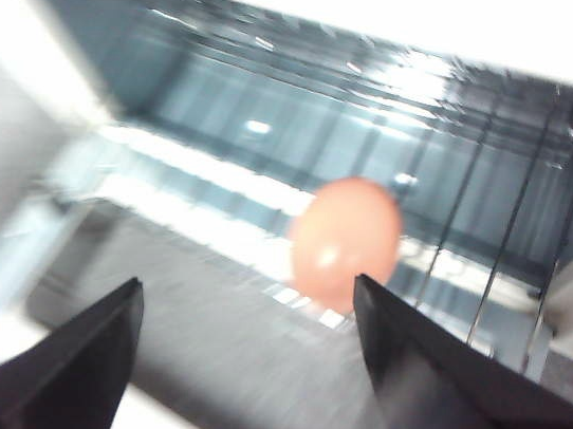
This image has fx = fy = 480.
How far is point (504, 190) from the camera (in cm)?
27.1
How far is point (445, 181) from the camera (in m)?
0.28
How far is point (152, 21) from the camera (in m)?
0.32
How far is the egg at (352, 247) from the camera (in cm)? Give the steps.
Real span ≈ 4.6 cm
Edge pixels: (305, 211), (389, 276)
Apparent span = √((389 - 305)² + (276 - 211)²) = 106 px
Distance = focal length · real span / apparent span = 480 · 4.6 / 106 = 20.8 cm
